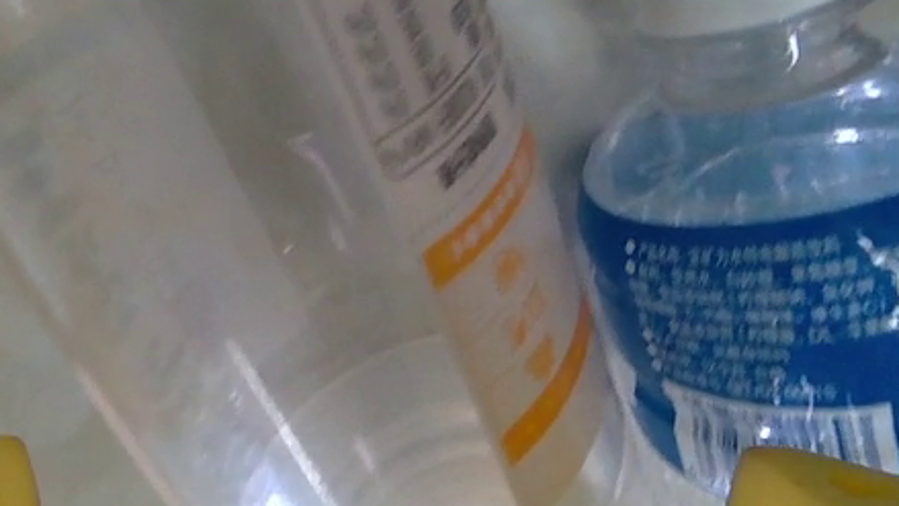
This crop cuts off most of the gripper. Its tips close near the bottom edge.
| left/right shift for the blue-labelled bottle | Right 5.2 cm. |
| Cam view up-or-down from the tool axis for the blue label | Up. |
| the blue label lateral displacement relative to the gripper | Right 5.8 cm. |
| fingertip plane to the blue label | 1.0 cm. |
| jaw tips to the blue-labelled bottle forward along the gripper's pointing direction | 1.6 cm. |
